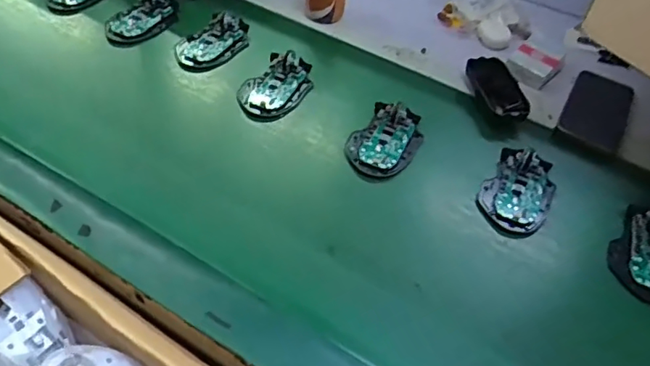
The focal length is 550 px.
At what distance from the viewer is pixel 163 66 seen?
719mm

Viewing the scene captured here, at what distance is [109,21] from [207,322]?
49.4cm

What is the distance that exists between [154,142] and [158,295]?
20.8 centimetres

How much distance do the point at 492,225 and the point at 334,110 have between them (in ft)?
0.76

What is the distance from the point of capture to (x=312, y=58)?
0.74 m

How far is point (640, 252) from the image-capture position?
0.55m

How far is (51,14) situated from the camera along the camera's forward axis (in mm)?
787

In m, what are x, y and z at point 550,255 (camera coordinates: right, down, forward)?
(0.234, 0.075, 0.573)

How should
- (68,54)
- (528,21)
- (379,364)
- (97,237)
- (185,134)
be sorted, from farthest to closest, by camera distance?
(528,21)
(68,54)
(185,134)
(97,237)
(379,364)

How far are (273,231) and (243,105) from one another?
19.5 cm

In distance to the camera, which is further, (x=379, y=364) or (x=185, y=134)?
(x=185, y=134)

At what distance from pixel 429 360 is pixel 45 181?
1.378 feet

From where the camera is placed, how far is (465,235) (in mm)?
572

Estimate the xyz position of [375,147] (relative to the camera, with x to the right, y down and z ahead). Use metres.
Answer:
(0.058, -0.041, 0.631)

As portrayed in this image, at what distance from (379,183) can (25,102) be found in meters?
0.43

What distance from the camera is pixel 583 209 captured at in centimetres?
59.9

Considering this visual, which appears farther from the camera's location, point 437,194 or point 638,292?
point 437,194

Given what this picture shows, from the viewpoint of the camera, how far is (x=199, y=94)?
0.69 m

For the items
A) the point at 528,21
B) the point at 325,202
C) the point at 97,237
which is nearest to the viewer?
the point at 97,237

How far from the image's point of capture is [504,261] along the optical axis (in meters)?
0.57

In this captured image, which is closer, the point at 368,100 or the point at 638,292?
the point at 638,292

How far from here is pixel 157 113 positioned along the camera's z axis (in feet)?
2.17

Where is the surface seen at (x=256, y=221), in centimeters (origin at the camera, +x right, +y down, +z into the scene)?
(-7.0, 4.0, 56.4)
